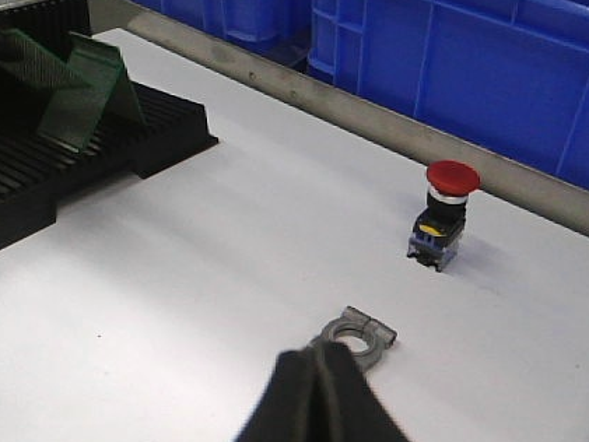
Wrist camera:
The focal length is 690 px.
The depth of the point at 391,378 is 43.3 centimetres.
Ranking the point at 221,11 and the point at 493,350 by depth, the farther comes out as the point at 221,11.
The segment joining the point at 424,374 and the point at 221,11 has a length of 45.8 centimetres.
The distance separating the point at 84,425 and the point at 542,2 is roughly 42.2 centimetres.
